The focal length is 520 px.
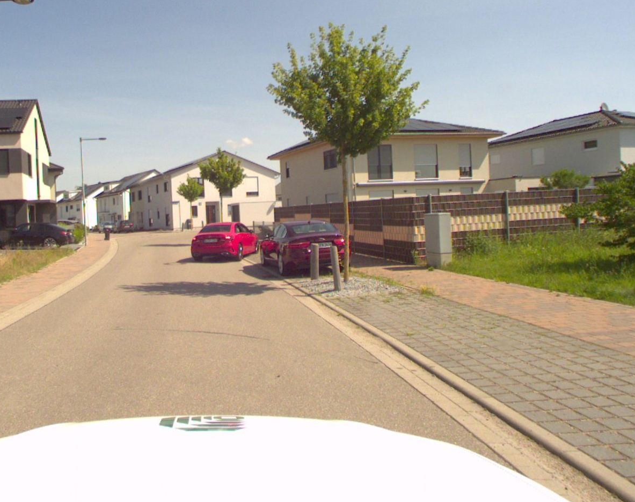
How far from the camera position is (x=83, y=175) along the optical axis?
28.6 metres

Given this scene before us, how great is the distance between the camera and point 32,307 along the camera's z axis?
868cm

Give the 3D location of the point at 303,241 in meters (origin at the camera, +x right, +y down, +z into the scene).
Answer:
(-0.48, -0.22, 13.32)

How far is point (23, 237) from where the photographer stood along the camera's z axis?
23.9 m

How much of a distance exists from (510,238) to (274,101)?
8.23 metres

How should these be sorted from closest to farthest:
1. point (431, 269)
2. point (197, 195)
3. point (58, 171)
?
point (431, 269)
point (58, 171)
point (197, 195)

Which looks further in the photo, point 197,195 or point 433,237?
point 197,195

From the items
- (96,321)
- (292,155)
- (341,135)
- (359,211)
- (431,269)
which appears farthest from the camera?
(292,155)

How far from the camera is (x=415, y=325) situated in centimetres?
750

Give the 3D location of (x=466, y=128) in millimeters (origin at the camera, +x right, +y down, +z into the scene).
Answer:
(8828, -7674, 35375)

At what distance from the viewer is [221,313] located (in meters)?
8.42

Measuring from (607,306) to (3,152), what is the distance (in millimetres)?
27285

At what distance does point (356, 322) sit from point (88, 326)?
3.90m

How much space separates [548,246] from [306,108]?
8255 millimetres

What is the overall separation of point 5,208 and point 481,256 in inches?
1029

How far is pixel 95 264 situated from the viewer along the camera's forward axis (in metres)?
17.3

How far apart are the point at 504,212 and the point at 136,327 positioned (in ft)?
39.5

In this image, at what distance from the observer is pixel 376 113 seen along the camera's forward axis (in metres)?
10.8

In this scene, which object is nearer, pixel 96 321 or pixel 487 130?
pixel 96 321

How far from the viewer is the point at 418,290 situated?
34.3ft

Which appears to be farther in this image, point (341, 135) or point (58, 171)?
point (58, 171)

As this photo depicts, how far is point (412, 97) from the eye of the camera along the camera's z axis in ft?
37.9

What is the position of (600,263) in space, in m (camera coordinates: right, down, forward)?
(5.46, 0.21, 12.21)
